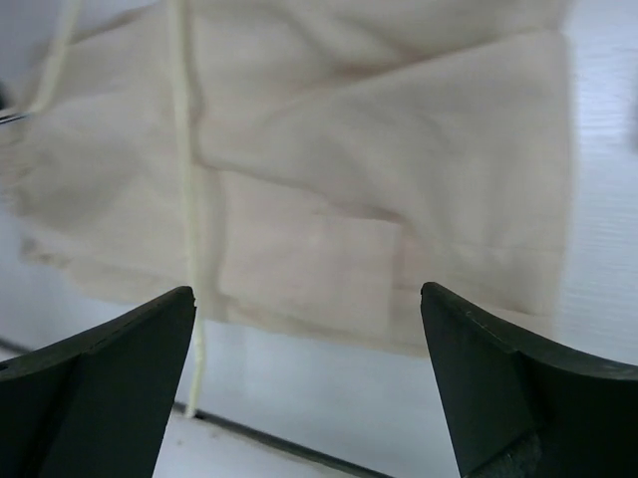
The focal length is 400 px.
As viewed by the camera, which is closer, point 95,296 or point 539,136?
point 539,136

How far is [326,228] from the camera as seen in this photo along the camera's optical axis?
0.816 ft

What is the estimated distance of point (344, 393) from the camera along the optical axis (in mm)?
282

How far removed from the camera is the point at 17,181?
359 millimetres

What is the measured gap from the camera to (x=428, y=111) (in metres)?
0.192

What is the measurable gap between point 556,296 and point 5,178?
0.464 m

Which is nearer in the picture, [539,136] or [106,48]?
[539,136]

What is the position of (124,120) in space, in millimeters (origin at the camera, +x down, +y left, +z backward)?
(-89, 145, -288)

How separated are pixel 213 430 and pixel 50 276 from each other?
26.3 cm

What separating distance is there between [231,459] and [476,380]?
0.304 m

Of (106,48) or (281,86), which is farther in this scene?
(106,48)

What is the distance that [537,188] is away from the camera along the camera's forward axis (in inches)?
7.27

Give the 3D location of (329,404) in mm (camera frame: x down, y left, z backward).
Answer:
(120, -6, -289)

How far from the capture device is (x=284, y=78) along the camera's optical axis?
0.777 feet

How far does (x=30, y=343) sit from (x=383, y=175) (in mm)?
482

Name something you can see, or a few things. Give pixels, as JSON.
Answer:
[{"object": "hanger bar", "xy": [185, 179]}]

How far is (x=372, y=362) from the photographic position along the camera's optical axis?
27.1 cm

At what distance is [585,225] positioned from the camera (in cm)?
21.0
